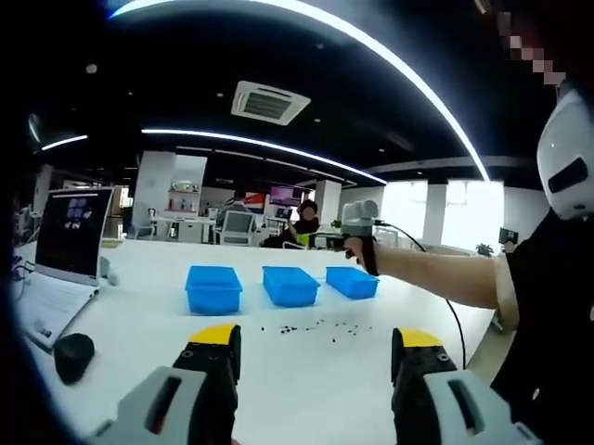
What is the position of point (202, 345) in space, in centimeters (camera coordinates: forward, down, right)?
(7.8, 5.4, -5.5)

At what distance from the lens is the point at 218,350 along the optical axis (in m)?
0.08

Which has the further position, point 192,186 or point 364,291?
point 192,186

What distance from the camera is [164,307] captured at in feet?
0.99

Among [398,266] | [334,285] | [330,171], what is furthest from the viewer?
[330,171]

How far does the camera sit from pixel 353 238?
14.91 inches

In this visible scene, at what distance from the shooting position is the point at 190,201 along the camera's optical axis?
11.047 feet

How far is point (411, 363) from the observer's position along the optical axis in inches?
2.64

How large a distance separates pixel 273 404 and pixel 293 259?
2.780 feet

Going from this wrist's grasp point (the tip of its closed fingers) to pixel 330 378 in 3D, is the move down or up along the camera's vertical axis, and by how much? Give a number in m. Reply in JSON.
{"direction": "down", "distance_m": 0.139}

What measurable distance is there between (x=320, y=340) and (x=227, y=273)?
0.30 meters

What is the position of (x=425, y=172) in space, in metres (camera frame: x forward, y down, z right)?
(3.815, -1.552, 2.659)

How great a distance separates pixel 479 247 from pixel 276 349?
351.0cm

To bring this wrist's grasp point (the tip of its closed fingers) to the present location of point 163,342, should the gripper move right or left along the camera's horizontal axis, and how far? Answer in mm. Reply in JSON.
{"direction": "left", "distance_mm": 224}

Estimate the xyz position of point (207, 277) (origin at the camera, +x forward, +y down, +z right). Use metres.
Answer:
(0.458, 0.101, -0.274)

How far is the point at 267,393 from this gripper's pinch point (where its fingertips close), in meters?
0.15

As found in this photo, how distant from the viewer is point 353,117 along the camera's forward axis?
2.42m

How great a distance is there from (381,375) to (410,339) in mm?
204

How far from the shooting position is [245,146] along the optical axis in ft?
12.99

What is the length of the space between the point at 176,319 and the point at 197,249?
0.66 meters

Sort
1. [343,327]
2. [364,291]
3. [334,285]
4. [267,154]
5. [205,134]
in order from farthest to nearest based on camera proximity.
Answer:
1. [267,154]
2. [205,134]
3. [334,285]
4. [364,291]
5. [343,327]

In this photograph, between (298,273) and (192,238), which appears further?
(192,238)

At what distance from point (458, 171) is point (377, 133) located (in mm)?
2296

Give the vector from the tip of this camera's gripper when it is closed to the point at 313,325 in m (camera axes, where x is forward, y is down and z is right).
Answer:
(0.239, 0.122, 0.006)

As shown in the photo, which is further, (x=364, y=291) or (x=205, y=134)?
(x=205, y=134)

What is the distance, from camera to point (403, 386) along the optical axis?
61mm

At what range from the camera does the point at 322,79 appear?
166.1 centimetres
